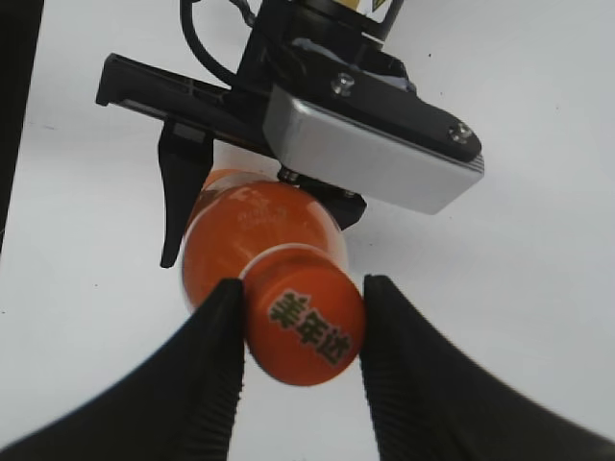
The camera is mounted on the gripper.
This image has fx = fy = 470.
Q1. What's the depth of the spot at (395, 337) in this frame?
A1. I'd say 88 mm.

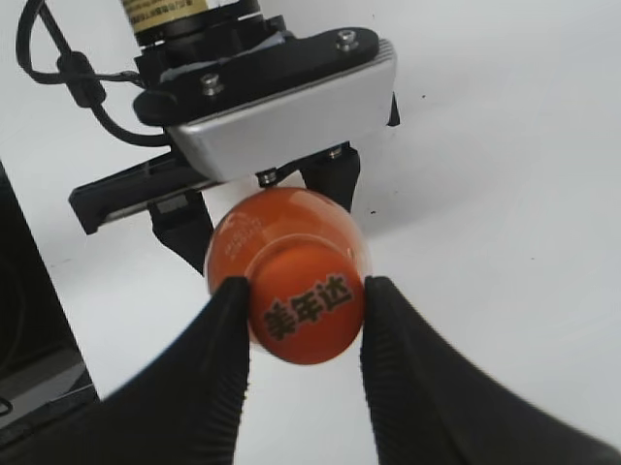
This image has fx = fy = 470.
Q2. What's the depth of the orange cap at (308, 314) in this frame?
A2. I'd say 110 mm.

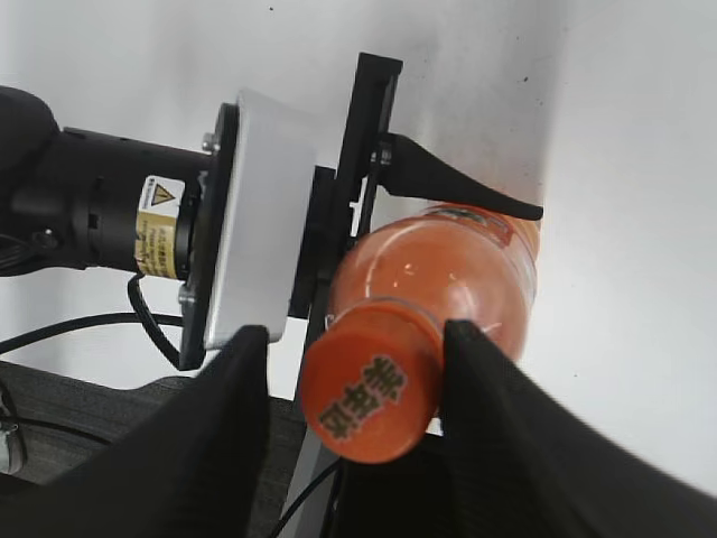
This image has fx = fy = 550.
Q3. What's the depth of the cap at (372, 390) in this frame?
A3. I'd say 112 mm.

